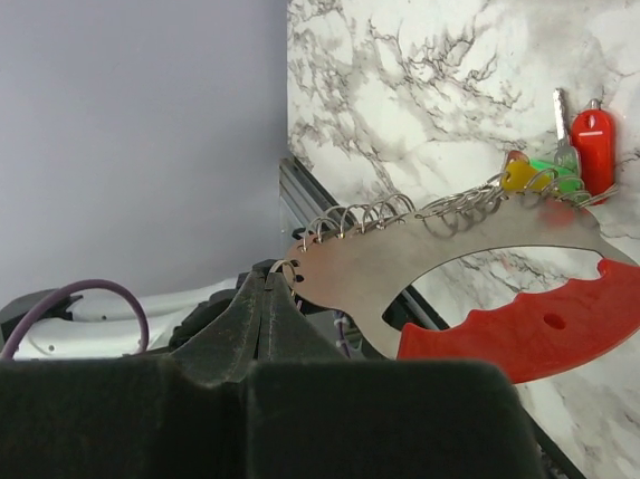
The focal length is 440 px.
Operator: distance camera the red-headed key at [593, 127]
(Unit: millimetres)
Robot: 216 mm
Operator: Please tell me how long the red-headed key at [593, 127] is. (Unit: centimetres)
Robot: 4.8 cm
